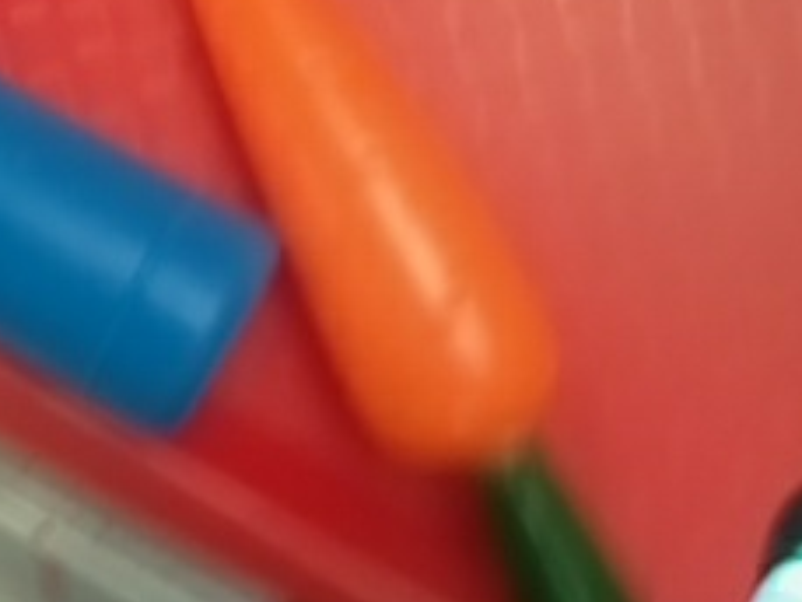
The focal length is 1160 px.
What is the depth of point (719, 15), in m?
0.172
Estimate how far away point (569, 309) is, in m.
0.172
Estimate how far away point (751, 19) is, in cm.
17.2
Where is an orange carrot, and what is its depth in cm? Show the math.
Pixel: (429, 306)
Edges: (301, 288), (477, 193)
Size in pixels = sqrt((477 - 301)^2 + (288 - 193)^2) = 200 px
True size: about 2.6 cm
Depth = focal length * true size / size in pixels = 1160 * 2.6 / 200 = 15.1 cm
